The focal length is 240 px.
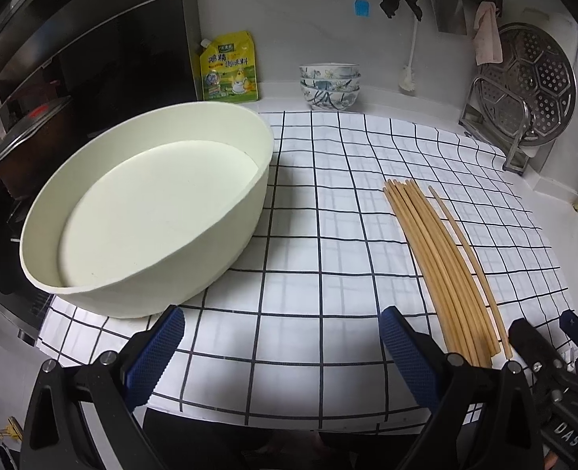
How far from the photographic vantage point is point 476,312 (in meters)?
0.166

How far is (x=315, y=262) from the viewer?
210mm

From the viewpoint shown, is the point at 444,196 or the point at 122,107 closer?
the point at 444,196

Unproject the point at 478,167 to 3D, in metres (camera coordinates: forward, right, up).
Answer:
(0.340, 0.356, 0.127)

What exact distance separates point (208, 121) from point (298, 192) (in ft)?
0.521

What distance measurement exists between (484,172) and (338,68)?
0.325 meters

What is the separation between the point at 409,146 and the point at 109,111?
679 mm

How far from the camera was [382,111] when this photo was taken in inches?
18.50

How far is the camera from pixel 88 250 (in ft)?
0.614

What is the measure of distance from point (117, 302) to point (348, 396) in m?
0.165

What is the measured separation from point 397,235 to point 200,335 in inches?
8.08

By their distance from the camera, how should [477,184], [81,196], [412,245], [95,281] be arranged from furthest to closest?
[477,184] > [81,196] > [412,245] > [95,281]

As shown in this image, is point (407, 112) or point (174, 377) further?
point (407, 112)

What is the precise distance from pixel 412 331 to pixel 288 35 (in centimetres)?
56.8

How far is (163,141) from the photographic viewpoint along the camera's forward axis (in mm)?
306

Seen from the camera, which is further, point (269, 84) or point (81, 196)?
point (269, 84)

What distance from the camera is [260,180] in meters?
0.161

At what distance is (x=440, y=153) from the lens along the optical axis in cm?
35.5

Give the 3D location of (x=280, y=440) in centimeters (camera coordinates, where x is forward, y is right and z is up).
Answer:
(11.4, -0.5, -13.2)

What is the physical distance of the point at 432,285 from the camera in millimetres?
189

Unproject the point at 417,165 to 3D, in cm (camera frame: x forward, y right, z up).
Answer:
(32.2, 19.6, 10.6)

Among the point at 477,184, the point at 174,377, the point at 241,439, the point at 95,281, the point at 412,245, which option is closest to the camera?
the point at 241,439

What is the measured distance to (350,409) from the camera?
0.416ft
